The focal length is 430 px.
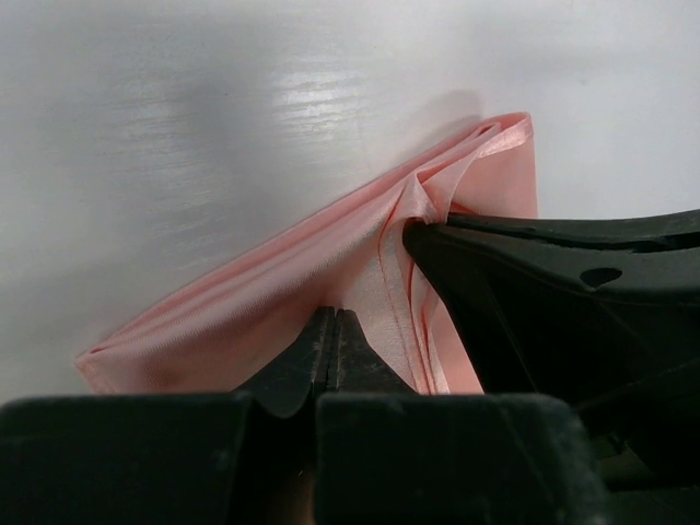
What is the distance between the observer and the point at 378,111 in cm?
14.6

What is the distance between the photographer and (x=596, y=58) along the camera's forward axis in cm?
21.9

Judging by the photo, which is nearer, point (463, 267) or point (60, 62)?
point (60, 62)

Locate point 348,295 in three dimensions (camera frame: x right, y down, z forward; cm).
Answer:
(-0.2, 1.0, 15.2)

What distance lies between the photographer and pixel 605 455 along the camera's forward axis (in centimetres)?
9.4

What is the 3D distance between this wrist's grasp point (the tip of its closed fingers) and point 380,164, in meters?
0.055

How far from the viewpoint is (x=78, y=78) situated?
9.6cm

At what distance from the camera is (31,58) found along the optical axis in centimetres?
9.0

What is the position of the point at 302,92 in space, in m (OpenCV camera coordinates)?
(-0.015, -0.053, 0.128)

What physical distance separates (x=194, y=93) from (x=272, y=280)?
0.182 feet

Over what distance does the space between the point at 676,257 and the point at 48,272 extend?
0.144m

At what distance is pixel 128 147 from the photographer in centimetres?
10.5

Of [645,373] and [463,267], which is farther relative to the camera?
[463,267]

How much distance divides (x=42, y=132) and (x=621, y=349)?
0.453 ft

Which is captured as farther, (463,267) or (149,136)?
(463,267)

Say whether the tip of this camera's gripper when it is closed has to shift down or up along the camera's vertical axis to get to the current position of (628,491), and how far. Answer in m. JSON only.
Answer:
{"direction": "down", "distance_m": 0.031}

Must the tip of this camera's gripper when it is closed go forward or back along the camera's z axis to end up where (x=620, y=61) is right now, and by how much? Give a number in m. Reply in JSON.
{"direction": "forward", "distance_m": 0.084}

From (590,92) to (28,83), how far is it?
0.792 feet

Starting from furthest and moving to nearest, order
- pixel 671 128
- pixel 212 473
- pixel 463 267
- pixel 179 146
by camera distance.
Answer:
pixel 671 128 > pixel 463 267 > pixel 179 146 > pixel 212 473

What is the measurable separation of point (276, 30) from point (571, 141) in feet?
0.564

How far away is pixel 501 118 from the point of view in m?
0.170

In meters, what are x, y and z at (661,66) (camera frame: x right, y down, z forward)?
(0.192, -0.126, 0.264)

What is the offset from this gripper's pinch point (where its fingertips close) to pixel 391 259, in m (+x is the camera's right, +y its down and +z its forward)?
(0.020, -0.020, 0.010)

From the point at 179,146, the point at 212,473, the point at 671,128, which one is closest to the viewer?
the point at 212,473

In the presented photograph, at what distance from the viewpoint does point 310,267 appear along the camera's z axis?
0.445 ft

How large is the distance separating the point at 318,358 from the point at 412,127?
3.90 inches

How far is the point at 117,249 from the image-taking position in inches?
4.28
